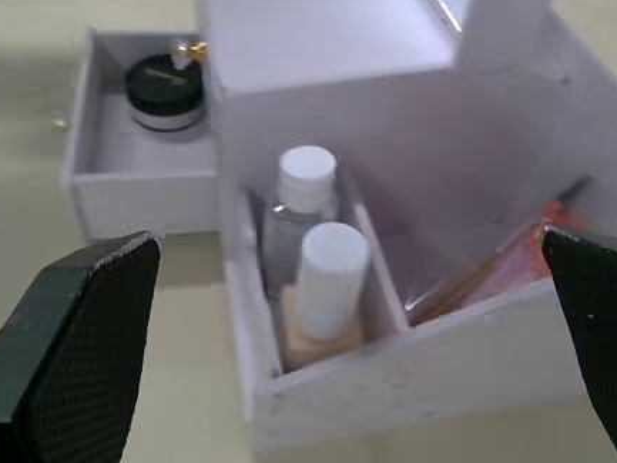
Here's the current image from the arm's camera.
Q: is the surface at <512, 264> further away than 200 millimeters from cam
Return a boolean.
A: true
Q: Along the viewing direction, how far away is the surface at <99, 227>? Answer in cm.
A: 33.6 centimeters
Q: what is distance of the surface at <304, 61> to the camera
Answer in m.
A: 0.273 meters
